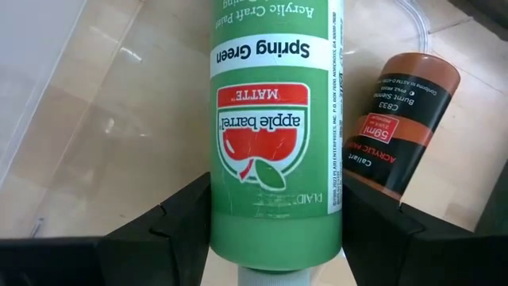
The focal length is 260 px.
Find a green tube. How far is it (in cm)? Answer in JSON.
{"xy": [275, 59], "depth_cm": 7.2}
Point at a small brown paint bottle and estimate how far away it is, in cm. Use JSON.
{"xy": [418, 80], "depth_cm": 11.7}
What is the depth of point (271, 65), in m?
0.073
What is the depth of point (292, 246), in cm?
7.4
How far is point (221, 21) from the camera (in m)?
0.080
